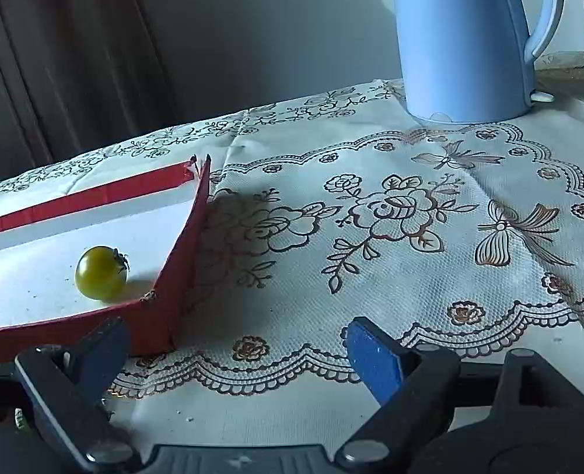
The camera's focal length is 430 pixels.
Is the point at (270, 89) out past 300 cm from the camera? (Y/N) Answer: N.
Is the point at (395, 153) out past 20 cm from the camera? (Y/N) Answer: Y.
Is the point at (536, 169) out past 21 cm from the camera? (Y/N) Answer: Y.
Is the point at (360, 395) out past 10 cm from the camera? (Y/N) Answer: Y.
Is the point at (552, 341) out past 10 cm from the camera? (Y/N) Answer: Y.
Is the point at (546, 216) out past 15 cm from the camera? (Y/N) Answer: Y.
